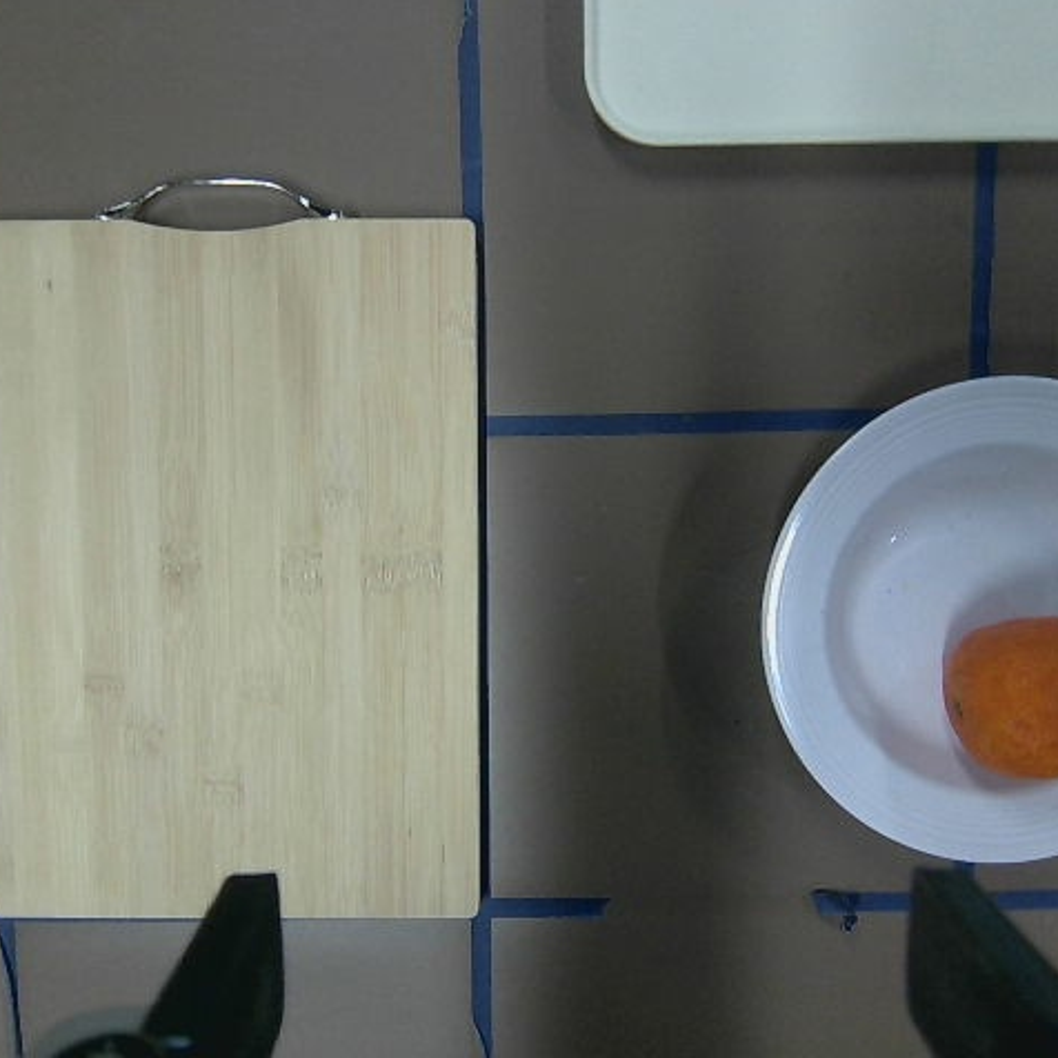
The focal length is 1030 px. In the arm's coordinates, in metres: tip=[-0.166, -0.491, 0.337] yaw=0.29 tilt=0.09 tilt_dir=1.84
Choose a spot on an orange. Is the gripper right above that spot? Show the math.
Orange: pixel (1041, 701)
Where the gripper would land: (536, 631)
Gap right in the picture ≈ 0.218 m
Gap up in the picture ≈ -0.028 m
Picture right, in the arm's axes = (cos(yaw), sin(yaw)) = (cos(0.29), sin(0.29)) = (0.958, 0.286)
Picture up, in the arm's axes = (-sin(yaw), cos(yaw)) = (-0.286, 0.958)
Move = gap right * picture right + gap up * picture up = 0.218 * (0.958, 0.286) + (-0.028) * (-0.286, 0.958) = (0.217, 0.036) m
New position = tip + move = (-0.166, -0.491) + (0.217, 0.036) = (0.051, -0.455) m
Distance to move = sqrt(0.217^2 + 0.036^2) = 0.220 m
Lined up (within 0.02 m)? 0.220 >= 0.02, so no
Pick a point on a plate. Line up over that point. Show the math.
Plate: pixel (996, 496)
Where the gripper would land: (536, 631)
Gap right in the picture ≈ 0.219 m
Gap up in the picture ≈ 0.062 m
Picture right, in the arm's axes = (cos(yaw), sin(yaw)) = (cos(0.29), sin(0.29)) = (0.958, 0.286)
Picture up, in the arm's axes = (-sin(yaw), cos(yaw)) = (-0.286, 0.958)
Move = gap right * picture right + gap up * picture up = 0.219 * (0.958, 0.286) + 0.062 * (-0.286, 0.958) = (0.192, 0.122) m
New position = tip + move = (-0.166, -0.491) + (0.192, 0.122) = (0.026, -0.369) m
Distance to move = sqrt(0.192^2 + 0.122^2) = 0.227 m
Lined up to begin with (within 0.02 m)? 0.227 >= 0.02, so no
